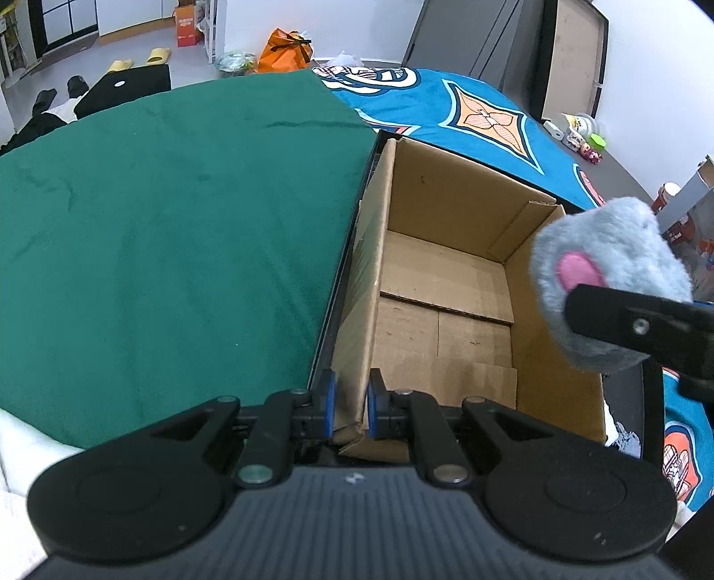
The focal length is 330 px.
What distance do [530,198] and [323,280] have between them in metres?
0.188

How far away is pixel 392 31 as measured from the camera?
123.4 centimetres

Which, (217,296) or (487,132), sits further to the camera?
(487,132)

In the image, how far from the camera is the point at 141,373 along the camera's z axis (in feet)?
0.682

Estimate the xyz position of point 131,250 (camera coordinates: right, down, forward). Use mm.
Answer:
(-202, -42, 254)

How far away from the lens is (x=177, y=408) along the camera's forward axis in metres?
0.203

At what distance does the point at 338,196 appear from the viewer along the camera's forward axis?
12.87 inches

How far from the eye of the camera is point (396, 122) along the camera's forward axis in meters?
0.418

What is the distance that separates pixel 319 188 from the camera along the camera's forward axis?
327mm

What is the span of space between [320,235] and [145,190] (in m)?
0.197

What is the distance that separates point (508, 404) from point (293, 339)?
6.93 inches

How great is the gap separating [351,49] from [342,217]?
144.1 centimetres

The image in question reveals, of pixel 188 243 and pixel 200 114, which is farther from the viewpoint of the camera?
pixel 200 114

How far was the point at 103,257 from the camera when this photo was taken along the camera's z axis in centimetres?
24.3

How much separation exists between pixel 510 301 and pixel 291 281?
0.198 m

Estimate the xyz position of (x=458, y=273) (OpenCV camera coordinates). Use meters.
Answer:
(0.096, -0.021, 0.288)

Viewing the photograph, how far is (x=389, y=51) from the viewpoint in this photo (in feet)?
4.423

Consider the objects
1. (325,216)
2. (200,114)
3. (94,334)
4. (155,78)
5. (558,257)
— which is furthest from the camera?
(155,78)

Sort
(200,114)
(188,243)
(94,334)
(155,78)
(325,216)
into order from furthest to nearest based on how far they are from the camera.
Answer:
(155,78) > (200,114) > (325,216) > (188,243) > (94,334)

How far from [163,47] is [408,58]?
55.80 inches

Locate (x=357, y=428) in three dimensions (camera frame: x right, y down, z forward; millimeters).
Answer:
(2, 55, 130)

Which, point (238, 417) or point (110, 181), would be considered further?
point (110, 181)

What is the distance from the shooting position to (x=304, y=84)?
1.404ft
